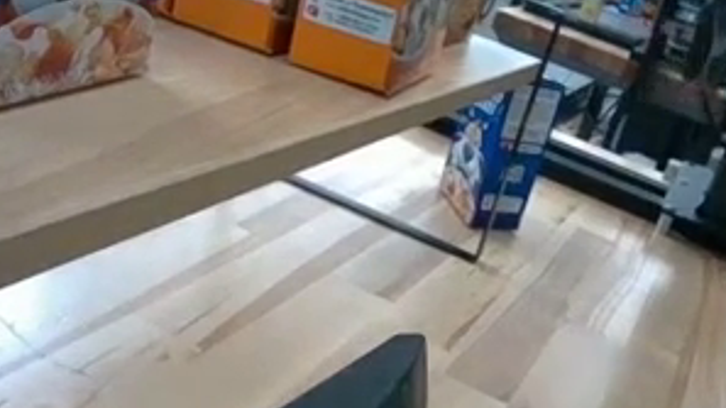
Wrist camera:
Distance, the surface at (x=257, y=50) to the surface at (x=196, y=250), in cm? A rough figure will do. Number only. 19
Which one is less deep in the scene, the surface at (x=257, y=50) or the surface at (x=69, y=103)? surface at (x=69, y=103)
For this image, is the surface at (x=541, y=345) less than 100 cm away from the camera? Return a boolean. True
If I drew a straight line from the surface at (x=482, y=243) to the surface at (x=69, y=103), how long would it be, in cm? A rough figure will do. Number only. 38
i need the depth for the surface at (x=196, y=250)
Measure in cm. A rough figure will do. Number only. 48
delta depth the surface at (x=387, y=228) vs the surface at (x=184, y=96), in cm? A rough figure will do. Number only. 31
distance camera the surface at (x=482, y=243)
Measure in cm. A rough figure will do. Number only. 58
